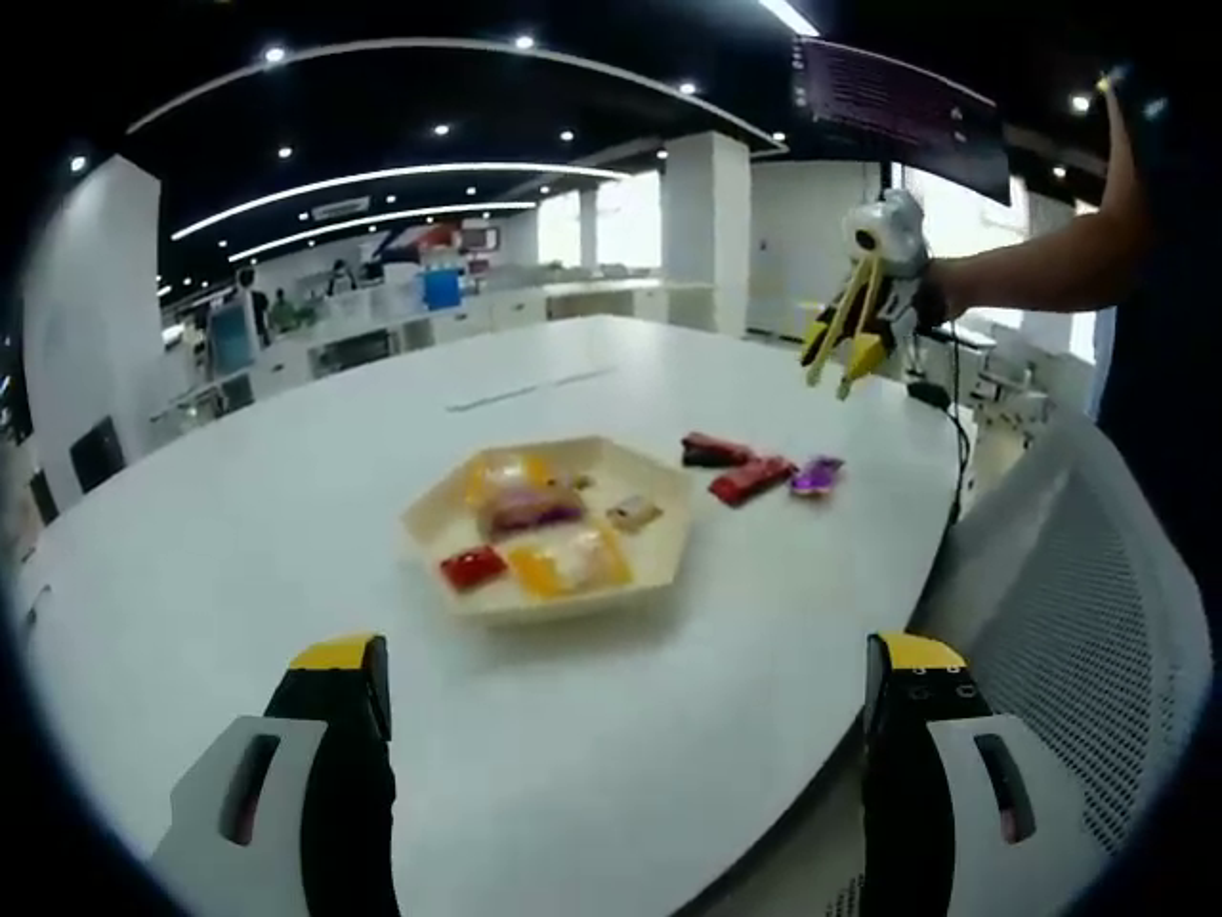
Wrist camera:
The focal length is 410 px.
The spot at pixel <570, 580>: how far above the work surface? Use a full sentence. Relative to the work surface, the height of the spot at pixel <570, 580> is 2.0 cm.
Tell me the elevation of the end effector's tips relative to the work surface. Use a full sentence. To bring its tips level with the work surface, the hand must descend 8.8 cm.
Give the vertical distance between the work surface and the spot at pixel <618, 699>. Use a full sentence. Relative to the work surface, the height of the spot at pixel <618, 699> is 0.0 cm.
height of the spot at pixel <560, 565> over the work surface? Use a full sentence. Measured up from the work surface, the spot at pixel <560, 565> is at 2.4 cm.
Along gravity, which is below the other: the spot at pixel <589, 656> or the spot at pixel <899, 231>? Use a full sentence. Of the spot at pixel <589, 656> and the spot at pixel <899, 231>, the spot at pixel <589, 656> is lower.
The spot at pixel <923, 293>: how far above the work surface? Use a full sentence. Measured up from the work surface, the spot at pixel <923, 293> is at 19.7 cm.
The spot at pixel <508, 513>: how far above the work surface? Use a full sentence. The spot at pixel <508, 513> is 2.2 cm above the work surface.
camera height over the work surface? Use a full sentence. The camera is 19.2 cm above the work surface.
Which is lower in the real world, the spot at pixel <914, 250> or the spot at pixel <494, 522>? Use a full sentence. Of the spot at pixel <914, 250> and the spot at pixel <494, 522>, the spot at pixel <494, 522> is lower.
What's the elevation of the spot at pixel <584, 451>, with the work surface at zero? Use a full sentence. Relative to the work surface, the height of the spot at pixel <584, 451> is 2.3 cm.
